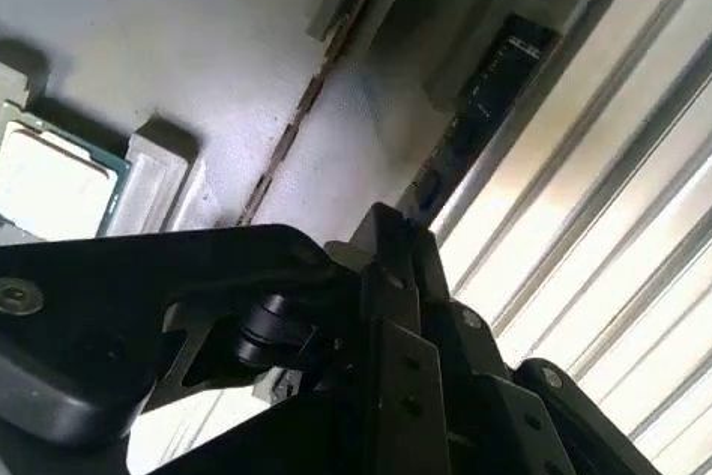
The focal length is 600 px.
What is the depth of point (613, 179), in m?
0.190
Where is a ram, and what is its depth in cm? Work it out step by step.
Pixel: (479, 108)
Opposite edges: (408, 213), (536, 23)
Size in the image = √((536 - 408)² + (213 - 23)²) = 229 px
Real size ≈ 5.5 cm
Depth = focal length · real size / size in the image = 600 · 5.5 / 229 = 14.4 cm
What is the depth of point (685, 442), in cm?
24.3
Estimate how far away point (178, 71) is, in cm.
16.6
